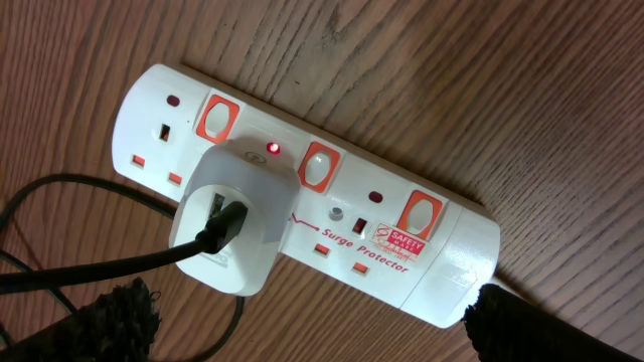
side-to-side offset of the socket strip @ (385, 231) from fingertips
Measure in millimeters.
Right by 32 millimeters
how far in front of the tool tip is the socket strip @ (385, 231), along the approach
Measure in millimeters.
61 millimeters
